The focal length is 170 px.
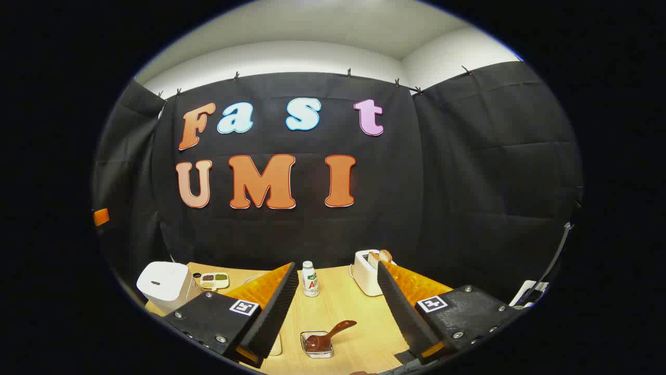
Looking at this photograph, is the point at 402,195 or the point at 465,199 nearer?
the point at 465,199

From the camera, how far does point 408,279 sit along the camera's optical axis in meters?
0.101

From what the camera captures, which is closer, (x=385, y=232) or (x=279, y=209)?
(x=279, y=209)

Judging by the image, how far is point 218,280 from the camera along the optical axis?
0.549 metres

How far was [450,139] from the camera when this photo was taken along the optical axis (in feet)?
2.455

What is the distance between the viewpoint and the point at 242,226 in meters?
0.808

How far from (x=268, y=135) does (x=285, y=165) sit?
21.9 cm

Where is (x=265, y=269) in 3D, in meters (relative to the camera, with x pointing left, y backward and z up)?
(0.417, -0.847, -0.529)

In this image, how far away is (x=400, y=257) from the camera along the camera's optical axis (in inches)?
39.03

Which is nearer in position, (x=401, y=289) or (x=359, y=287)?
(x=401, y=289)

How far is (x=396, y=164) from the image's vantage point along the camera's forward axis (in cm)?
96.3

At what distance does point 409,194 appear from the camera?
99.1 centimetres

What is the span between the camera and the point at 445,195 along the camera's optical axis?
799mm

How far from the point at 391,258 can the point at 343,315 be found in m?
0.303

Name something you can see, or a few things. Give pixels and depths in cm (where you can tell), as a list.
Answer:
- small clear square dish (319, 355)
- bottle (310, 279): 55.2 cm

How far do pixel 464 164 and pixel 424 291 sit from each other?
2.918ft

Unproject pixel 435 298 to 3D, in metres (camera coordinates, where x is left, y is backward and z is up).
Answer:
(-0.056, -0.062, -0.068)

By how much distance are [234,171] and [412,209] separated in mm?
1089
